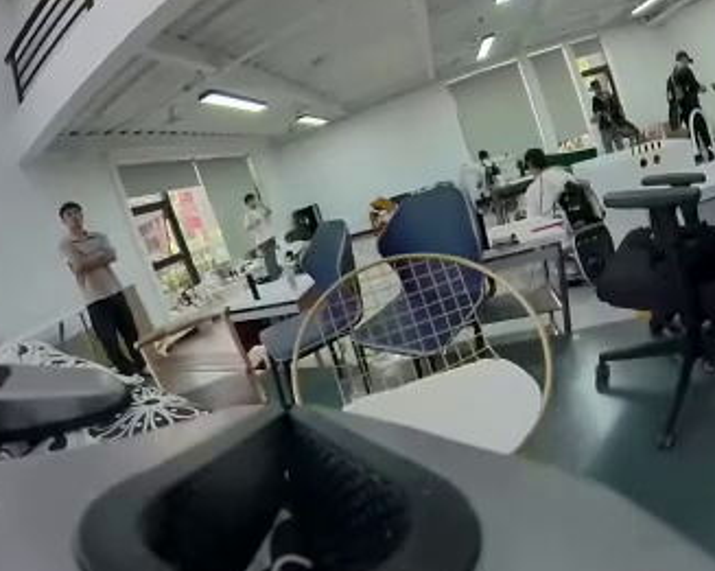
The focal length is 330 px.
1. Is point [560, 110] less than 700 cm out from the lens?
yes
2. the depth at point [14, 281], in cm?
197.5
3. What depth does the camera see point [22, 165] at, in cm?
205.6
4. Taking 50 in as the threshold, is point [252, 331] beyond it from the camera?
yes
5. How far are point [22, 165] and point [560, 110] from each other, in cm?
740.4
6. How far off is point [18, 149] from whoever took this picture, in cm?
193.8
